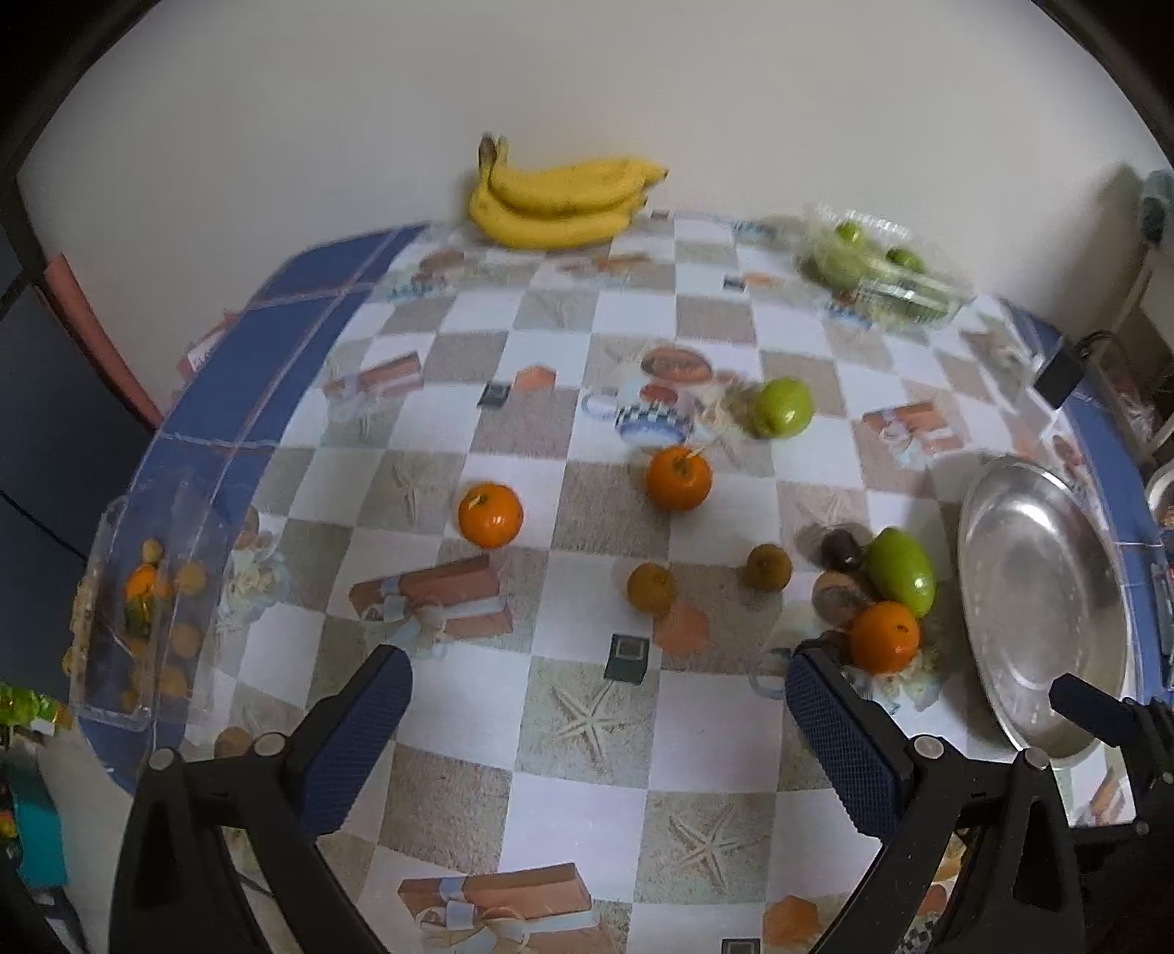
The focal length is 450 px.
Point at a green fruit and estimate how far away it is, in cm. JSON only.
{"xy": [899, 568], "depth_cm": 20.8}
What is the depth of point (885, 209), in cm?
37.5
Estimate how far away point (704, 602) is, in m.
0.235
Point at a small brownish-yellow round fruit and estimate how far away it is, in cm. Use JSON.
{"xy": [650, 584], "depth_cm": 22.0}
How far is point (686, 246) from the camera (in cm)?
40.5
